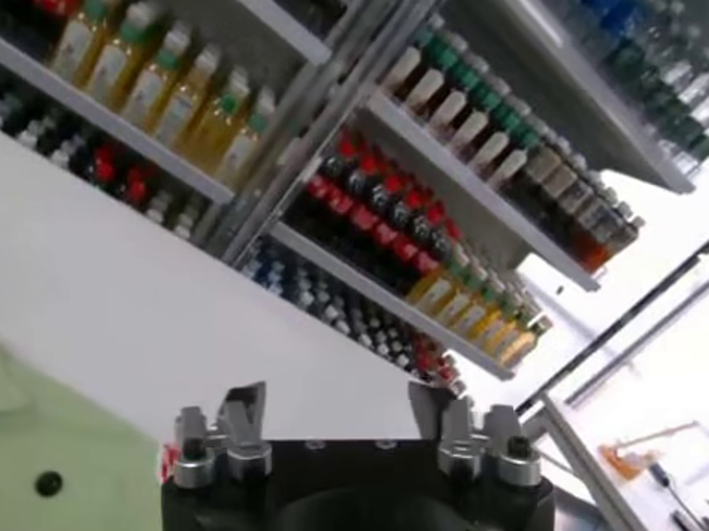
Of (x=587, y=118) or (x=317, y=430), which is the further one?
(x=587, y=118)

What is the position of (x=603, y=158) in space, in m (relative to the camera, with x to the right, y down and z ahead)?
(0.768, -0.329, 1.598)

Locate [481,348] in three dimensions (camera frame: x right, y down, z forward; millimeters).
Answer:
(365, 241, 1459)

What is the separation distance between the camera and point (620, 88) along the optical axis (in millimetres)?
1247

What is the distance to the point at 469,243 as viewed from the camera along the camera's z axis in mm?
1531

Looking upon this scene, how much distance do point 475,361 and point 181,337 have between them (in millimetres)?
1137

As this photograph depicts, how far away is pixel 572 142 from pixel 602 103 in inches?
16.17

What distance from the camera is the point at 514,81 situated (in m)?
1.45

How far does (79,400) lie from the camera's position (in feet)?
1.09

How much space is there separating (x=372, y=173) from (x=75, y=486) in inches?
38.25

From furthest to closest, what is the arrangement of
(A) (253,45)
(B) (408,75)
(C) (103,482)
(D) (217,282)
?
(A) (253,45), (B) (408,75), (D) (217,282), (C) (103,482)

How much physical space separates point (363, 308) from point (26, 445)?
4.226 feet

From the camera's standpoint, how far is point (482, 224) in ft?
5.46

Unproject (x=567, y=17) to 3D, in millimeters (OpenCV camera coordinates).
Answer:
(468, -547, 1136)

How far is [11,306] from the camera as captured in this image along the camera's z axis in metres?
0.35

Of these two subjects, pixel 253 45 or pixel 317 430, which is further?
pixel 253 45

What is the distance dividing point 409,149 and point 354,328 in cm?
54.5

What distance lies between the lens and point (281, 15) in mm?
931

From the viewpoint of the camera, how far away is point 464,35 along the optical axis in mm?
1350

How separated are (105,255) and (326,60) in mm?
679

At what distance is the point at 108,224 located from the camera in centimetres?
51.8

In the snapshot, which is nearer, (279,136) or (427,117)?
(279,136)

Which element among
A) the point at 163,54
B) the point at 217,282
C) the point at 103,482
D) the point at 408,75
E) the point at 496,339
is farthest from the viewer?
the point at 496,339
